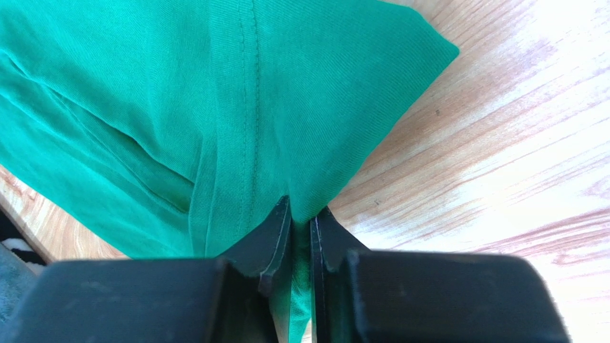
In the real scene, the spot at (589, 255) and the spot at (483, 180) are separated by 4 centimeters, point to point.
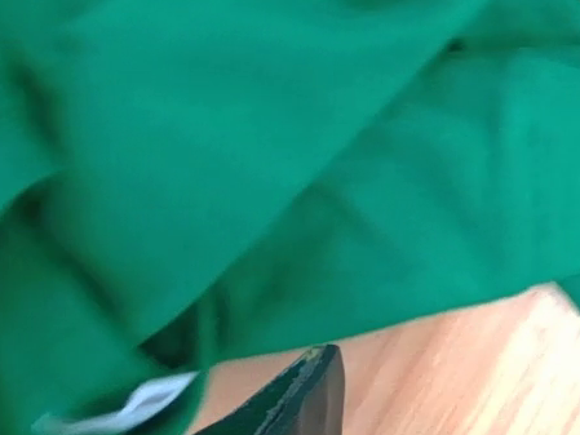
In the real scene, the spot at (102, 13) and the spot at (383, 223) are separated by 10 centimeters, point to point.
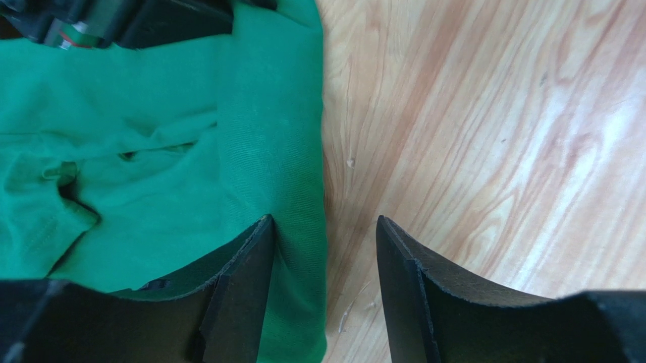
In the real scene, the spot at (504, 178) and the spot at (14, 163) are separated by 31 centimeters, point to point.
